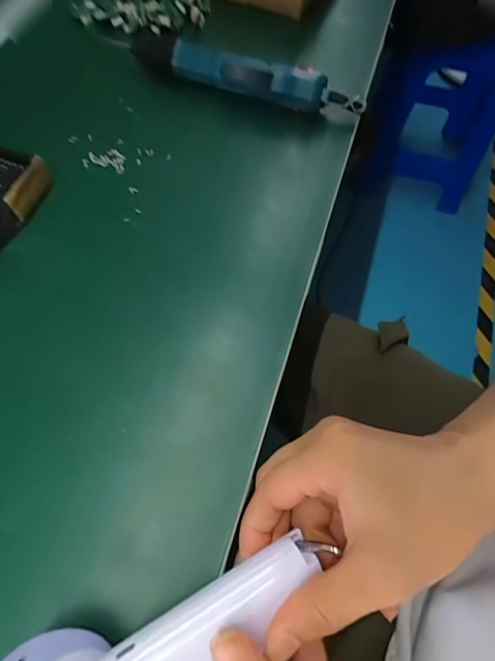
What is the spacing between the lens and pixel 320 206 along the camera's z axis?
0.466 m

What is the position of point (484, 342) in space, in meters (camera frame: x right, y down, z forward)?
(0.692, 0.035, 1.186)

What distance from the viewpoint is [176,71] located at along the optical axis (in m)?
0.406

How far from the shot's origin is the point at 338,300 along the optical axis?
1.803m

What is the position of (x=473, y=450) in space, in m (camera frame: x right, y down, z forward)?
(0.122, 0.065, 0.218)

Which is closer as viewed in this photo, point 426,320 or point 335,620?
point 335,620

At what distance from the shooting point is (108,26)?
44.5 centimetres

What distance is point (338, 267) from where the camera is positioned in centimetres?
167.2

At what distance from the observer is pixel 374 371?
44.0 centimetres

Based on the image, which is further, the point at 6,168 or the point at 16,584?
the point at 16,584

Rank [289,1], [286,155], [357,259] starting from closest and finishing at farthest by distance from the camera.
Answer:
[286,155]
[289,1]
[357,259]

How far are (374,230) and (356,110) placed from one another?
1.224m

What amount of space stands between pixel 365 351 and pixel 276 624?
0.290 metres

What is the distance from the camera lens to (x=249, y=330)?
540 millimetres

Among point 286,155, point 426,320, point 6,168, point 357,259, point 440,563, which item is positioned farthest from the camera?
point 426,320

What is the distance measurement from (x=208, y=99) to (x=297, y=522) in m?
0.387

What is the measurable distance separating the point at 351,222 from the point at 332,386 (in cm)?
116.8

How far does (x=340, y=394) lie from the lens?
0.451m

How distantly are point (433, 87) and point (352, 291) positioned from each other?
0.781 m

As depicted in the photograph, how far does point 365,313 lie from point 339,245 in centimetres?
41.2

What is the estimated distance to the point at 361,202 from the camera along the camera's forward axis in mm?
1392

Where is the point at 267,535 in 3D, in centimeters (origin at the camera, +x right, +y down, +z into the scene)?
(1.1, 11.3, 22.3)
